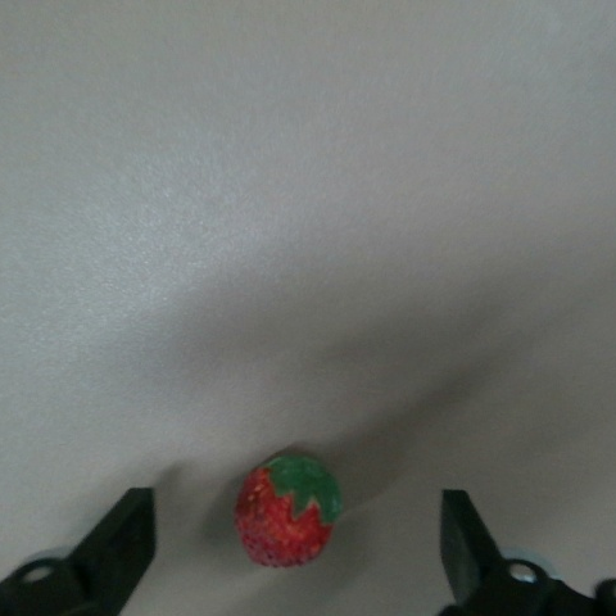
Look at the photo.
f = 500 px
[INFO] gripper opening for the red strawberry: 1.2 in.
